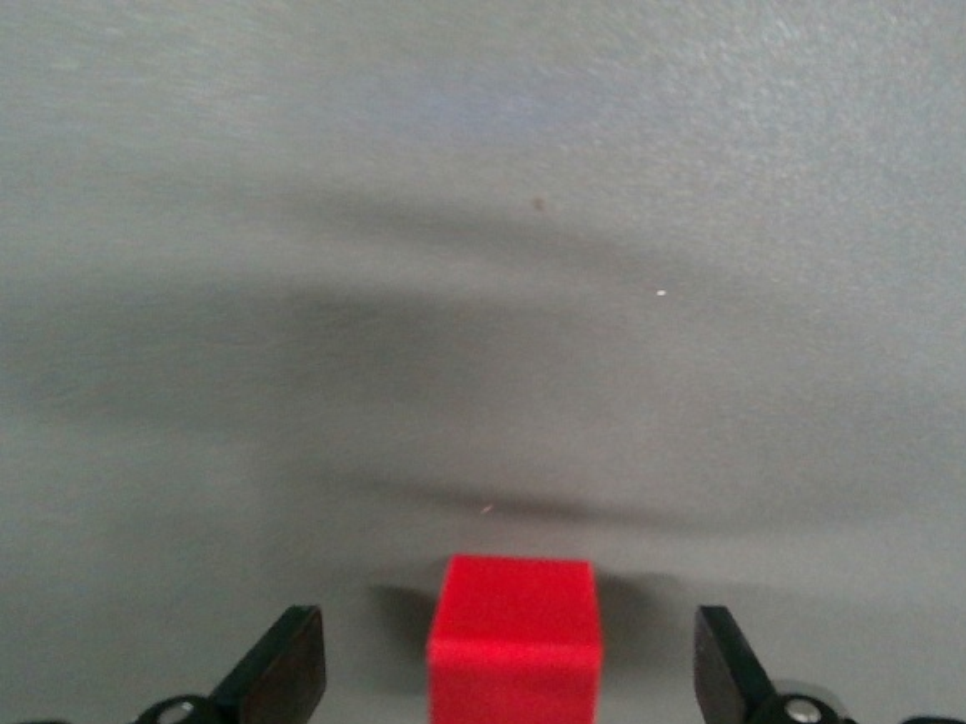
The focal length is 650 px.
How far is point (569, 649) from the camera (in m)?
0.127
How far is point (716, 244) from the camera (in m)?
0.146
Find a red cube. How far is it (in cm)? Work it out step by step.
Pixel: (513, 688)
Edge pixels: (427, 664), (599, 672)
Size in pixels = √((599 − 427)² + (672 − 664)²) = 172 px
True size ≈ 3.4 cm
Depth = focal length × true size / size in pixels = 650 × 3.4 / 172 = 12.8 cm
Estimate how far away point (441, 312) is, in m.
0.148
